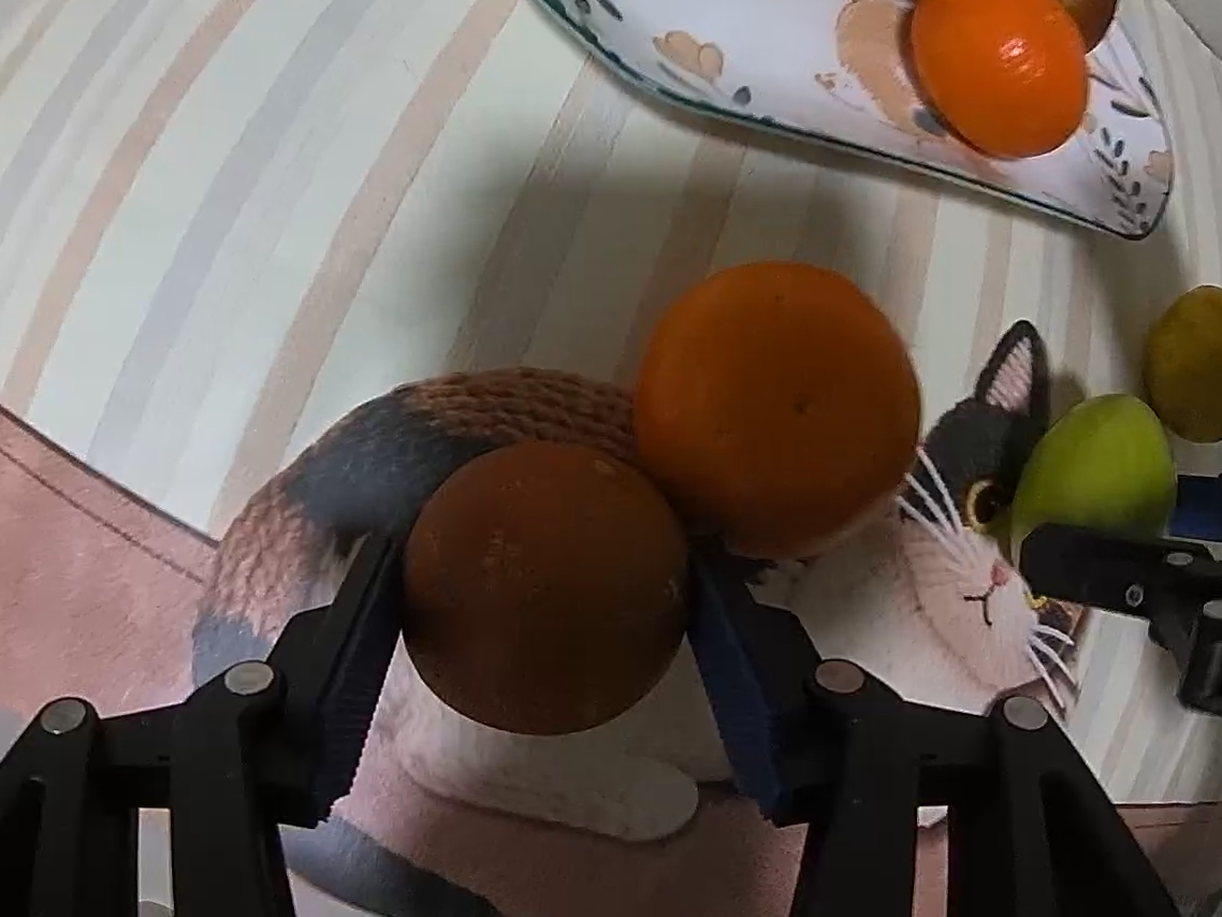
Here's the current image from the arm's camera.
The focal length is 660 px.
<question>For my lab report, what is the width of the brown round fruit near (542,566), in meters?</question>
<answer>0.046 m</answer>
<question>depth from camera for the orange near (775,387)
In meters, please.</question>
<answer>0.114 m</answer>
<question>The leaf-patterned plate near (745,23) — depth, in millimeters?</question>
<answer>173 mm</answer>
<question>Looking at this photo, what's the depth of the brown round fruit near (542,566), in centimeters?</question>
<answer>9.6 cm</answer>
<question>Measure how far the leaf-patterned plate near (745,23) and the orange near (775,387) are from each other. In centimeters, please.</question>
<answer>12.6 cm</answer>
